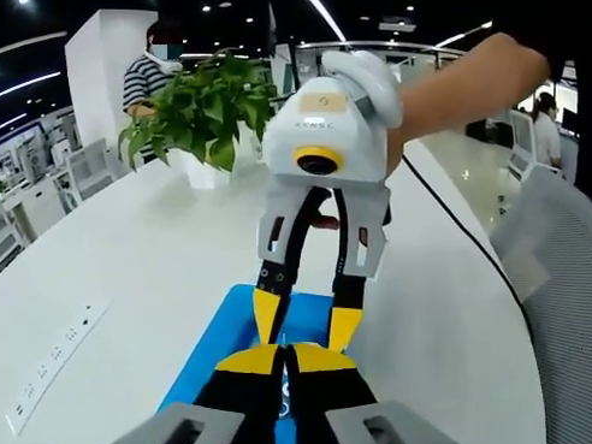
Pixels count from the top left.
Camera distance of the spot at pixel (166,323)? No need to be exact. Use a full sentence.
=> In camera coordinates, the spot at pixel (166,323) has a depth of 27 cm.
Depth reading at the spot at pixel (171,260)? No need to be exact. Tell me briefly.
=> The depth of the spot at pixel (171,260) is 38 cm.
What's the distance from my viewpoint to the spot at pixel (243,319)? No need to be exact. Use a full sentence.
=> In this image, the depth of the spot at pixel (243,319) is roughly 26 cm.
nearer the camera? the spot at pixel (141,418) or the spot at pixel (214,164)
Use a full sentence.
=> In this photo, of the spot at pixel (141,418) and the spot at pixel (214,164), the one closer to the camera is the spot at pixel (141,418).
What's the z-distance of the spot at pixel (337,124) from the camera? No need to be exact. Use a full sentence.
=> By my estimate, the spot at pixel (337,124) is 12 cm from the camera.
Estimate how far from the lens the spot at pixel (131,184) is. No need to be exact. Use a full sentence.
=> From the lens, the spot at pixel (131,184) is about 78 cm away.
